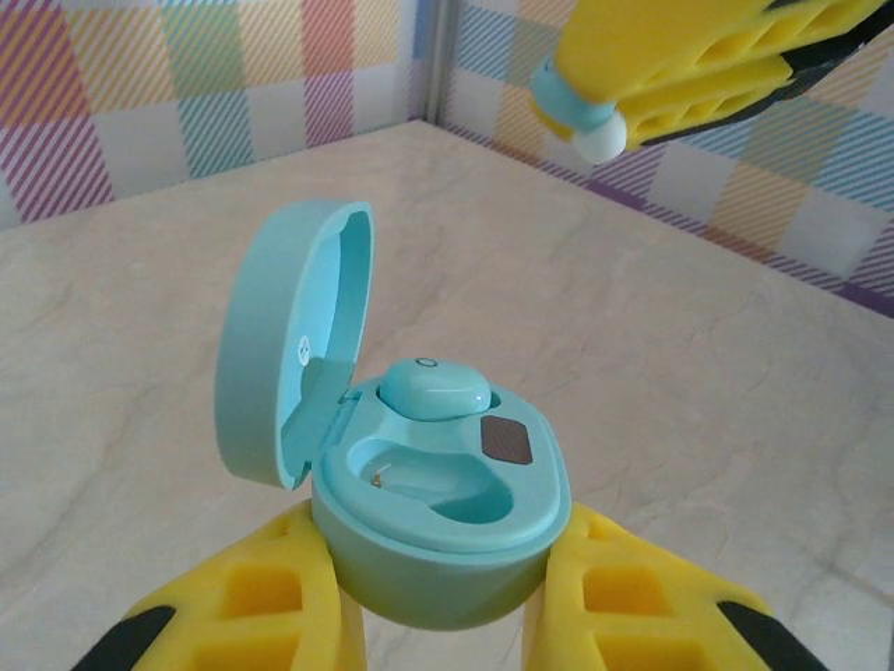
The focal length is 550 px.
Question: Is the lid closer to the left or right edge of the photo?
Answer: Left.

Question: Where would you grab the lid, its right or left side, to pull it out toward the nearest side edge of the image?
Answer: Left.

